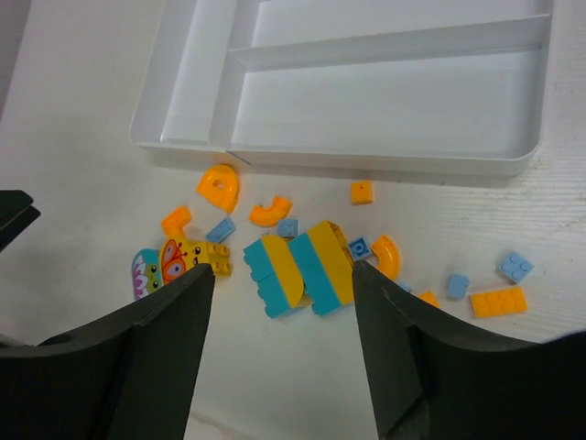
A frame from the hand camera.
1. Looking at the small orange brick seen at (505, 302), how wide is it?
Around 1.6 cm across.
2. So how far away from us is the small orange brick seen at (505, 302) in this picture?
That's 23.8 cm.
